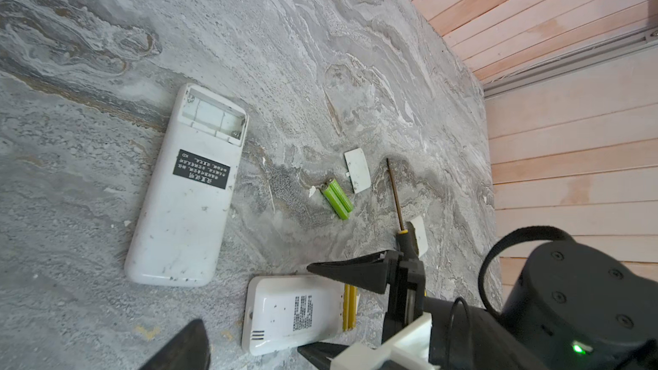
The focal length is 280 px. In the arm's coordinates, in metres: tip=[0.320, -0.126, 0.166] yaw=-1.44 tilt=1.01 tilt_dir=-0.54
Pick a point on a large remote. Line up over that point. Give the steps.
Large remote: at (186, 188)
Spot straight below the gripper: (177, 292)
Offset right in the picture ≈ -0.009 m (as if seen from straight overhead; perspective puts the point's pixel right of the landing spot)
Offset up in the picture ≈ 0.065 m
Picture right, in the arm's axes = (cos(yaw), sin(yaw)) = (cos(-1.44), sin(-1.44)) = (0.130, -0.991)
Picture up, in the arm's axes = (-sin(yaw), cos(yaw)) = (0.991, 0.130)
Move = offset right * picture right + offset up * picture up = -0.009 * (0.130, -0.991) + 0.065 * (0.991, 0.130) = (0.063, 0.017) m
Target = tip + move = (0.320, -0.126) + (0.063, 0.017) = (0.383, -0.109) m
Length of the move = sqrt(0.063^2 + 0.017^2) = 0.065 m
Lined up already (within 0.02 m)? 0.065 >= 0.02, so no
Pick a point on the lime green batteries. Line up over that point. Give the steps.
Lime green batteries: at (338, 199)
Spot straight below the gripper: (177, 292)
Offset right in the picture ≈ 0.148 m
Offset up in the picture ≈ 0.076 m
Picture right, in the arm's axes = (cos(yaw), sin(yaw)) = (cos(-1.44), sin(-1.44)) = (0.130, -0.991)
Picture up, in the arm's axes = (-sin(yaw), cos(yaw)) = (0.991, 0.130)
Move = offset right * picture right + offset up * picture up = 0.148 * (0.130, -0.991) + 0.076 * (0.991, 0.130) = (0.095, -0.137) m
Target = tip + move = (0.320, -0.126) + (0.095, -0.137) = (0.415, -0.263) m
Length of the move = sqrt(0.095^2 + (-0.137)^2) = 0.167 m
Lined up already (within 0.02 m)? 0.167 >= 0.02, so no
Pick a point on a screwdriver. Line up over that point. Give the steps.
Screwdriver: at (395, 197)
Spot straight below the gripper: (177, 292)
Offset right in the picture ≈ 0.268 m
Offset up in the picture ≈ 0.093 m
Picture right, in the arm's axes = (cos(yaw), sin(yaw)) = (cos(-1.44), sin(-1.44)) = (0.130, -0.991)
Picture up, in the arm's axes = (-sin(yaw), cos(yaw)) = (0.991, 0.130)
Move = offset right * picture right + offset up * picture up = 0.268 * (0.130, -0.991) + 0.093 * (0.991, 0.130) = (0.127, -0.253) m
Target = tip + move = (0.320, -0.126) + (0.127, -0.253) = (0.447, -0.379) m
Length of the move = sqrt(0.127^2 + (-0.253)^2) = 0.283 m
Lined up already (within 0.02 m)? 0.283 >= 0.02, so no
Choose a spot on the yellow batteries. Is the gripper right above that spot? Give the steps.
Yellow batteries: at (349, 305)
Spot straight below the gripper: (177, 292)
Offset right in the picture ≈ 0.161 m
Offset up in the picture ≈ -0.025 m
Picture right, in the arm's axes = (cos(yaw), sin(yaw)) = (cos(-1.44), sin(-1.44)) = (0.130, -0.991)
Picture up, in the arm's axes = (-sin(yaw), cos(yaw)) = (0.991, 0.130)
Move = offset right * picture right + offset up * picture up = 0.161 * (0.130, -0.991) + (-0.025) * (0.991, 0.130) = (-0.004, -0.163) m
Target = tip + move = (0.320, -0.126) + (-0.004, -0.163) = (0.316, -0.289) m
Length of the move = sqrt((-0.004)^2 + (-0.163)^2) = 0.163 m
Lined up (within 0.02 m)? 0.163 >= 0.02, so no
